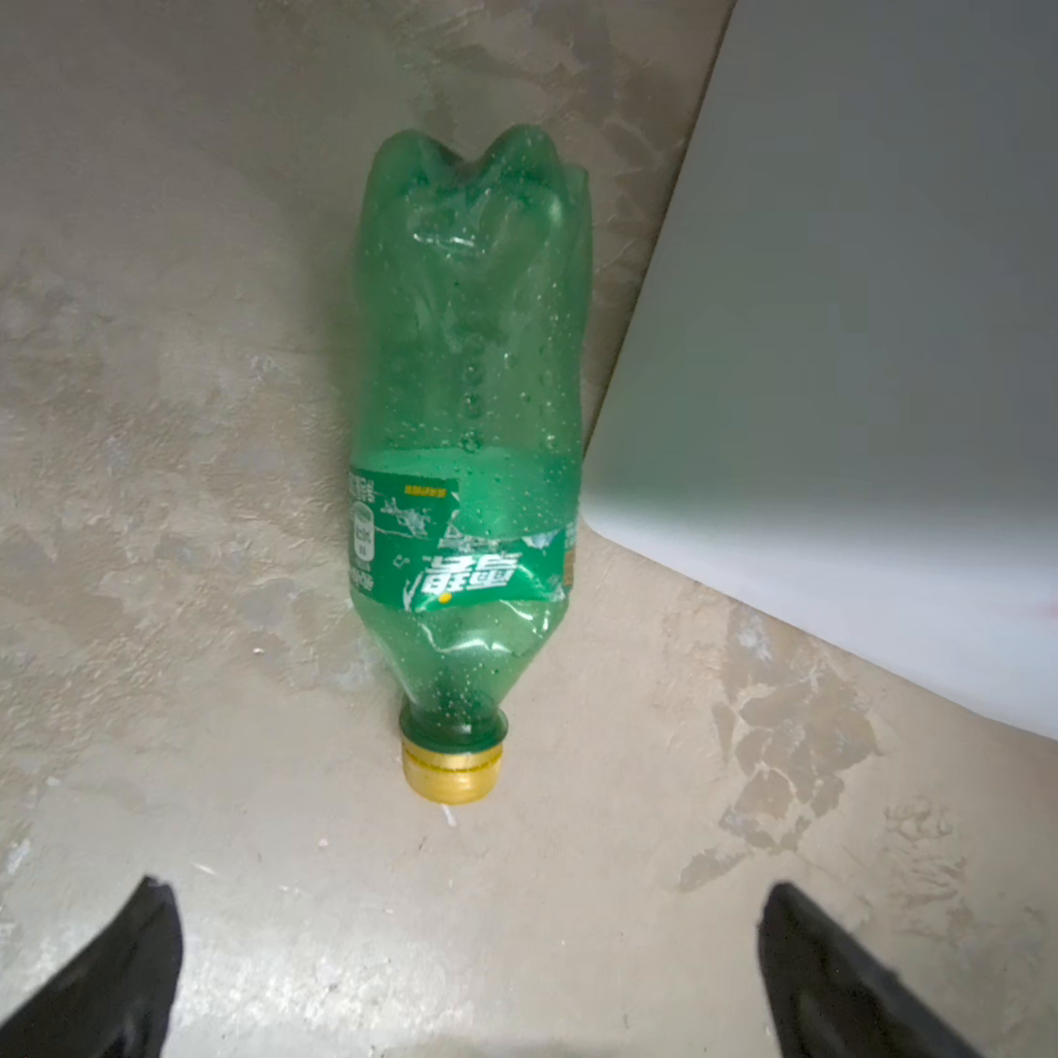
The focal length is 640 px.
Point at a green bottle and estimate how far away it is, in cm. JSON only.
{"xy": [476, 234], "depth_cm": 14.1}
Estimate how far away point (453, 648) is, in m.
0.159
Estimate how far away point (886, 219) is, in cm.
13.2
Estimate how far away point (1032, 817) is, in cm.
34.1
